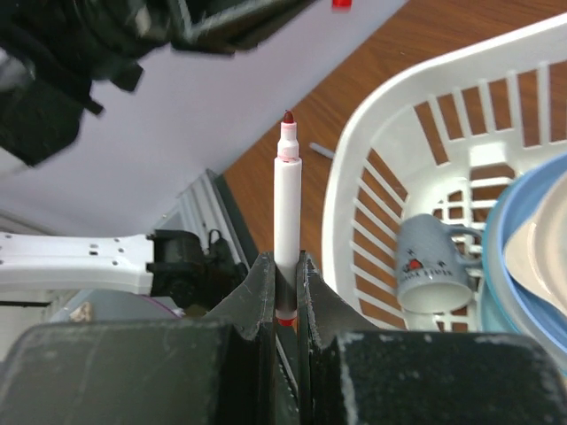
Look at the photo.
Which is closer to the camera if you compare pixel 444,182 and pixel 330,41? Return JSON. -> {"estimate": "pixel 444,182"}
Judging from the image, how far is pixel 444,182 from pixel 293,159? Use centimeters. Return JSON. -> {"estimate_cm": 35.2}
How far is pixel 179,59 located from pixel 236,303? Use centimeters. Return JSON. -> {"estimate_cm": 59.4}
